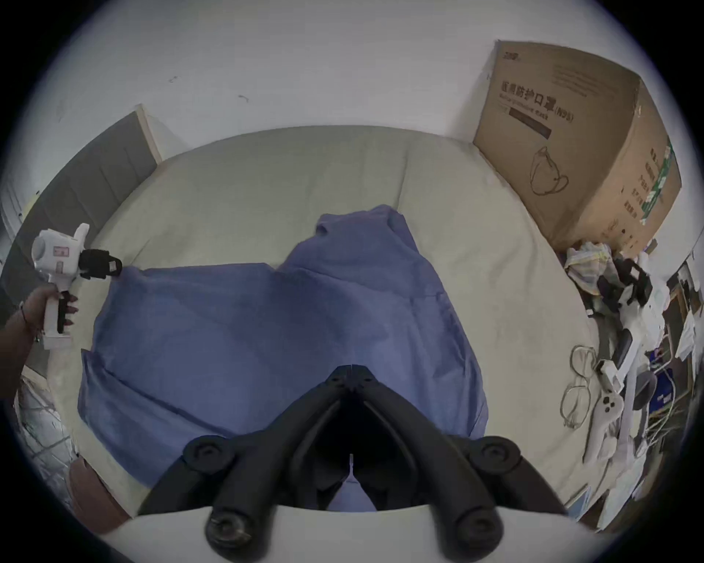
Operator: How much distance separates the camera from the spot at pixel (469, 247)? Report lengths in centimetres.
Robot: 29.4 centimetres
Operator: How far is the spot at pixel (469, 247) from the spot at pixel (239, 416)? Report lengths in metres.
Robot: 0.385 metres
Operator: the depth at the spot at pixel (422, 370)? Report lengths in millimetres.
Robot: 197 millimetres
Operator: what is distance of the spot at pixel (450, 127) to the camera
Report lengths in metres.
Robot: 0.607 metres
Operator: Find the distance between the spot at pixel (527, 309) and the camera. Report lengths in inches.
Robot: 9.3 inches
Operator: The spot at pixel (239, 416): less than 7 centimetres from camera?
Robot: no
